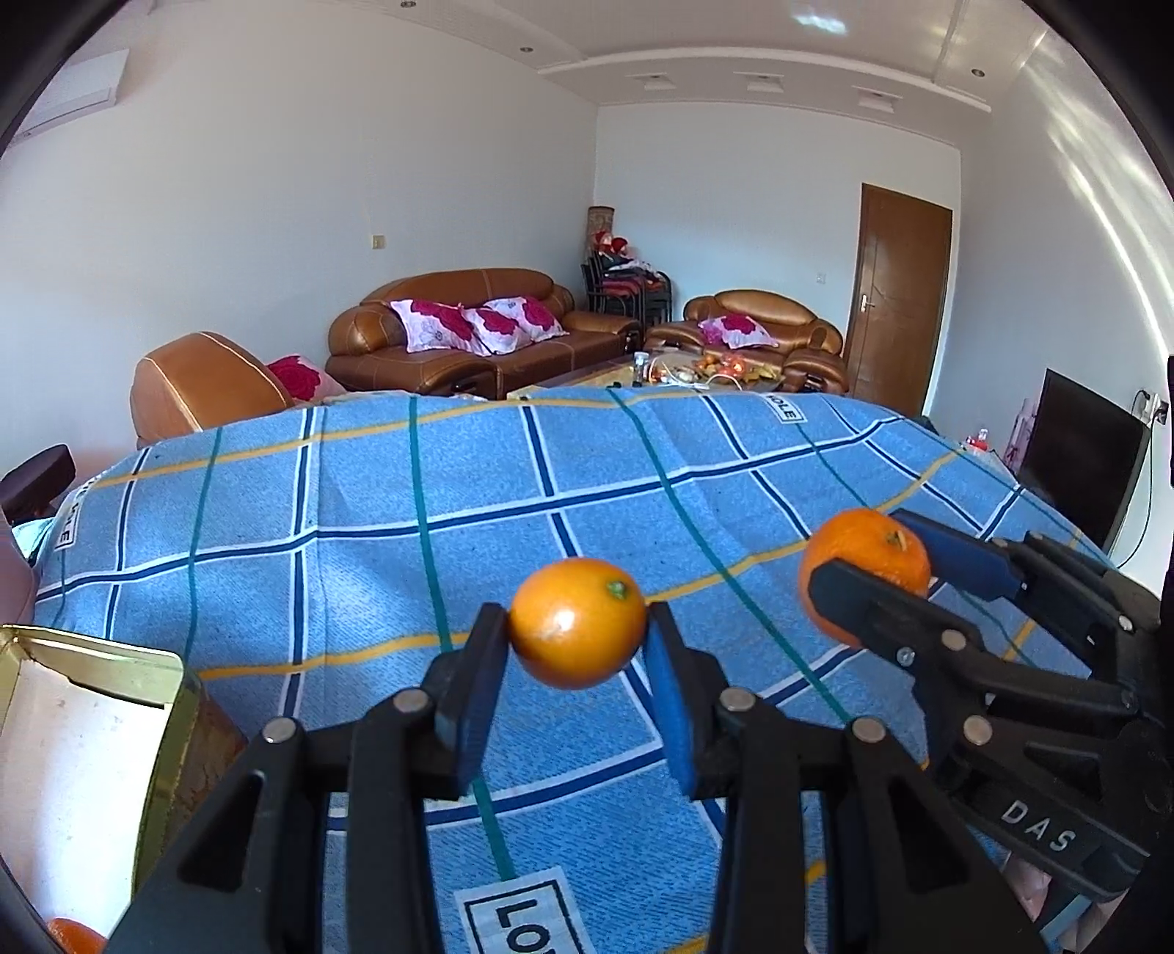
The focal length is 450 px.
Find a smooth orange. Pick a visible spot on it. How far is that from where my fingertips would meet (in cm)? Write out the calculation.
Where the fingertips would meet: at (572, 618), depth ≈ 13.1 cm
Smooth orange: at (577, 622), depth ≈ 10.1 cm
Forward = object depth − fingertip depth = 10.1 − 13.1 = -3.0 cm
Right of the fingertips ≈ 0.1 cm
Down from the fingertips ≈ -0.7 cm
Straight-line distance = √(forward² + right² + down²) = √((-3.0)² + 0.1² + (-0.7)²) = 3.1 cm
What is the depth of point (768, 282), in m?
3.385
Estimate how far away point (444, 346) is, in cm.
212.4
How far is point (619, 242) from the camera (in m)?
3.610
